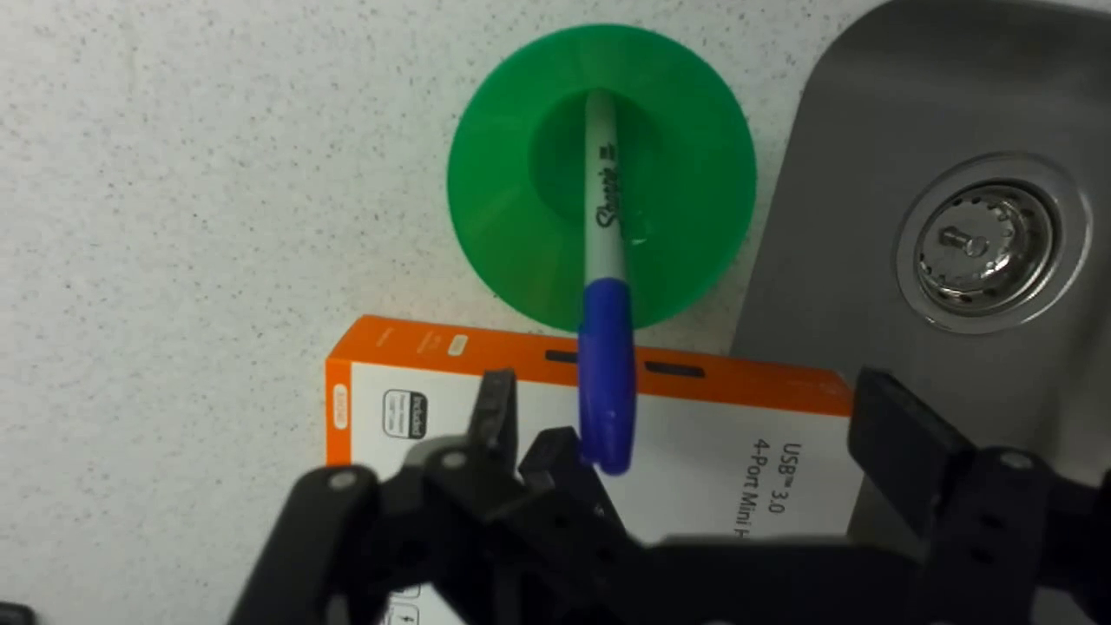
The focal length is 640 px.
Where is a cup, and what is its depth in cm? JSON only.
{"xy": [494, 173], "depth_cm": 16.5}
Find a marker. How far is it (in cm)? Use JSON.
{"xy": [605, 347], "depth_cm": 15.7}
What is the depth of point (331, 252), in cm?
25.4
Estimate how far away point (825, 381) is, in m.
0.253
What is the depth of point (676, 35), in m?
0.221
